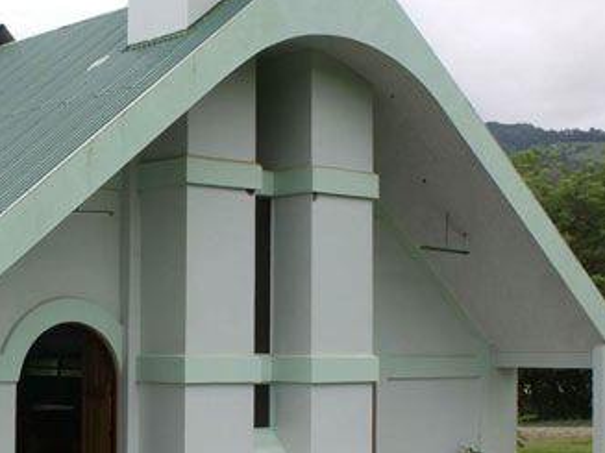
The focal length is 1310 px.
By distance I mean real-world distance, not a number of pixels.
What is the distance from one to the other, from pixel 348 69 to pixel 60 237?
4.06m

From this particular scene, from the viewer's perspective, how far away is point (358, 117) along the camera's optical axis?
15421mm

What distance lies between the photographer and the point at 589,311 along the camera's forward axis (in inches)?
666

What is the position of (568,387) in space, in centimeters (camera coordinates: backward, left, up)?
(-4005, -781, -477)

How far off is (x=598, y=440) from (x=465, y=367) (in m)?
1.94

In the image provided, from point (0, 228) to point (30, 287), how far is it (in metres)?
2.58

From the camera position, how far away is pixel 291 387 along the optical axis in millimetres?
14598

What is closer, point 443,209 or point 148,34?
point 148,34

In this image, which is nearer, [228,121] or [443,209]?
[228,121]

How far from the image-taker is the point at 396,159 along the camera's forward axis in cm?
1680

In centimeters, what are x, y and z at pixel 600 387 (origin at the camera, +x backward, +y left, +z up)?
(-1721, -374, -204)

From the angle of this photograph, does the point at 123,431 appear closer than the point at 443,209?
Yes

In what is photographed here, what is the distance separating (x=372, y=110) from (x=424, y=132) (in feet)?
2.23

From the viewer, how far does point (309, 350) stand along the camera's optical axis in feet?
47.4

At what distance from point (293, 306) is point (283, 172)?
1.51m

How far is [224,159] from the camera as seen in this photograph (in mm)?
14138

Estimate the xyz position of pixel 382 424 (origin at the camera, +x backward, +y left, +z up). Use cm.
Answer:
(-1715, -101, -255)

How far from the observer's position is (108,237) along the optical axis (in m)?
14.0

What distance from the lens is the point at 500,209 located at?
16.3m

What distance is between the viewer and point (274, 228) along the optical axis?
1504cm

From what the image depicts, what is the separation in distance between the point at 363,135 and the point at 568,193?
90.3ft
